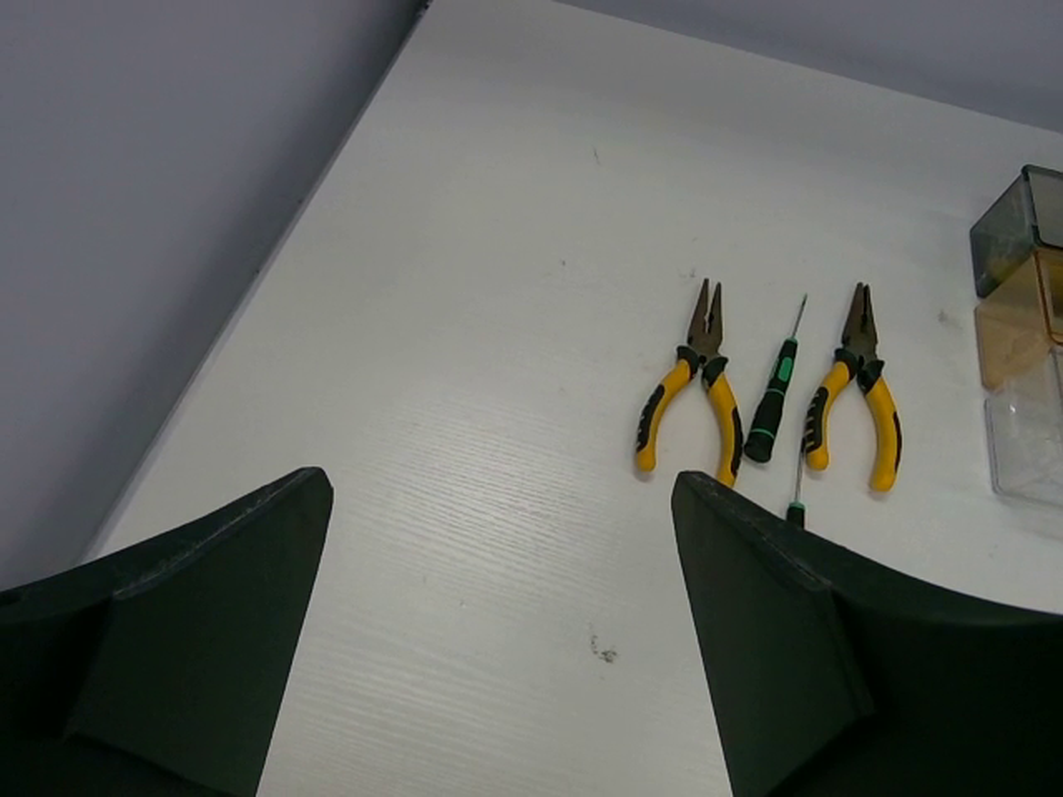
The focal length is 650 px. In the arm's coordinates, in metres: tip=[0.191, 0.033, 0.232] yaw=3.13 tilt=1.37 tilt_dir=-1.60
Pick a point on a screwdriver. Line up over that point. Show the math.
Screwdriver: at (771, 399)
Where the gripper would land: (483, 637)
Error right in the picture: about 0.181 m
Error up in the picture: about 0.147 m
Picture right, in the arm's axes = (cos(yaw), sin(yaw)) = (cos(3.13), sin(3.13)) = (-1.000, 0.012)
Picture up, in the arm's axes = (-sin(yaw), cos(yaw)) = (-0.012, -1.000)
Move = error right * picture right + error up * picture up = 0.181 * (-1.000, 0.012) + 0.147 * (-0.012, -1.000) = (-0.183, -0.145) m
New position = tip + move = (0.191, 0.033) + (-0.183, -0.145) = (0.008, -0.112) m
Distance to move = sqrt((-0.183)^2 + (-0.145)^2) = 0.233 m
Already lined up (within 0.02 m)? 0.233 >= 0.02, so no
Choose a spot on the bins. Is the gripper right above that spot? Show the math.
Bins: at (1015, 326)
Where the gripper would land: (483, 637)
Error right in the picture: about 0.350 m
Error up in the picture: about 0.196 m
Picture right, in the arm's axes = (cos(yaw), sin(yaw)) = (cos(3.13), sin(3.13)) = (-1.000, 0.012)
Picture up, in the arm's axes = (-sin(yaw), cos(yaw)) = (-0.012, -1.000)
Move = error right * picture right + error up * picture up = 0.350 * (-1.000, 0.012) + 0.196 * (-0.012, -1.000) = (-0.352, -0.192) m
New position = tip + move = (0.191, 0.033) + (-0.352, -0.192) = (-0.161, -0.159) m
Distance to move = sqrt((-0.352)^2 + (-0.192)^2) = 0.401 m
Lined up (within 0.02 m)? 0.401 >= 0.02, so no
